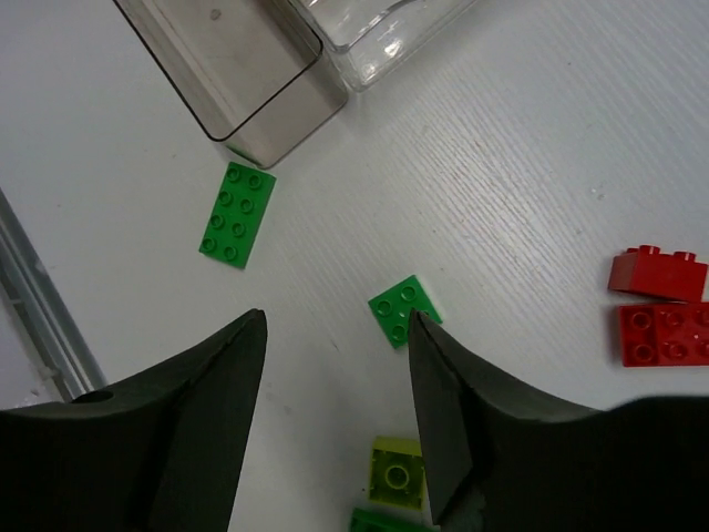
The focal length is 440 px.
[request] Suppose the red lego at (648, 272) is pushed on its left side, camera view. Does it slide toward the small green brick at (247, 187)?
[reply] no
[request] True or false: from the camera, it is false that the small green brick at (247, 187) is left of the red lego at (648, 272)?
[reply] false
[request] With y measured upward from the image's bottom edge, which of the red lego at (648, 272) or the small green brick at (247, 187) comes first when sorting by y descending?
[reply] the small green brick
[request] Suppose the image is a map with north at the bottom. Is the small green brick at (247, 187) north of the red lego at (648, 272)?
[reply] no
